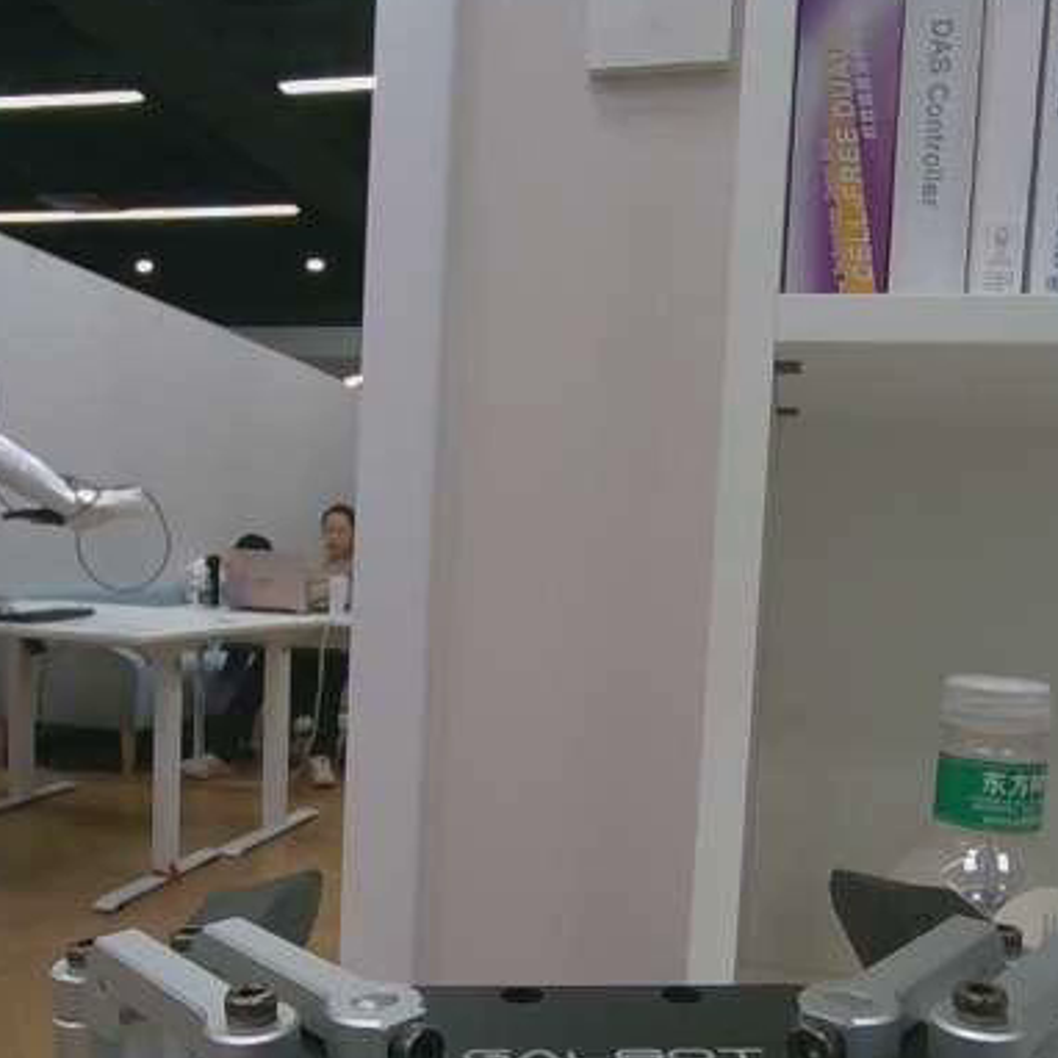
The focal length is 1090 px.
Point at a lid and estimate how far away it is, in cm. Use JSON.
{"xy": [976, 702], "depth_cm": 41.9}
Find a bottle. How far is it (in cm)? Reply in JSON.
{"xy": [990, 807], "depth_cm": 41.6}
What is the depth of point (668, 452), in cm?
66.9
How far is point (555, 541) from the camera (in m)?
0.691
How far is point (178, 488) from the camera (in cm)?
537.1
